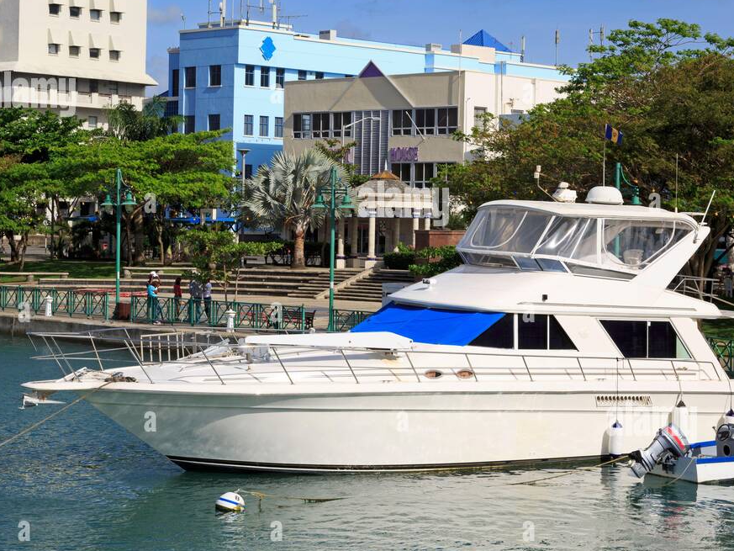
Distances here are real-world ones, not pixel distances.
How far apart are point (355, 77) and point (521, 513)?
5739cm

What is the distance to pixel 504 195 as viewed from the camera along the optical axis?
43444mm

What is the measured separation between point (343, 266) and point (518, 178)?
597 inches

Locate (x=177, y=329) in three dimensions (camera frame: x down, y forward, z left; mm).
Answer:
(1695, 39625, 5969)

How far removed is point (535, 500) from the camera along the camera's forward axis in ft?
66.5

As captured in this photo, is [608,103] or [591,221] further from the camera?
[608,103]

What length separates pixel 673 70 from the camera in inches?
1652

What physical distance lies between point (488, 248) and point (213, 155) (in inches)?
1674

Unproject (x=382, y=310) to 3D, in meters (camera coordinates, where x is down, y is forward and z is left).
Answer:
(0.66, 23.40, -0.30)

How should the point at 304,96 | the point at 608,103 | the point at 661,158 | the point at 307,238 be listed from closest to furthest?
the point at 661,158 → the point at 608,103 → the point at 307,238 → the point at 304,96

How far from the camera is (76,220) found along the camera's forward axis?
73.5m

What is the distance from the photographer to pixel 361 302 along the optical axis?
4932 centimetres

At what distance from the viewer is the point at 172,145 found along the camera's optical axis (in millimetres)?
64136

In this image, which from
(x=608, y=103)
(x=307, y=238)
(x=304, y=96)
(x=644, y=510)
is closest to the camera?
(x=644, y=510)

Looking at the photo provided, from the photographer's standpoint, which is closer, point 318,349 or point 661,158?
point 318,349

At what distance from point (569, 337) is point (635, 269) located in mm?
2284

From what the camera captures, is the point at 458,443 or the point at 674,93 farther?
the point at 674,93

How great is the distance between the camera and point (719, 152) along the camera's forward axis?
36.4m

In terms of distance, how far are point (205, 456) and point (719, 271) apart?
3475cm

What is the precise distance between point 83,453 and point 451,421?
280 inches

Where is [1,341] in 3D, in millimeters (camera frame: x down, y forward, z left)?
(2191, 42230, 12247)

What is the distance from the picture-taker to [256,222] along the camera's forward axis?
5885cm

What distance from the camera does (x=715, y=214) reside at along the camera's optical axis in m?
37.0
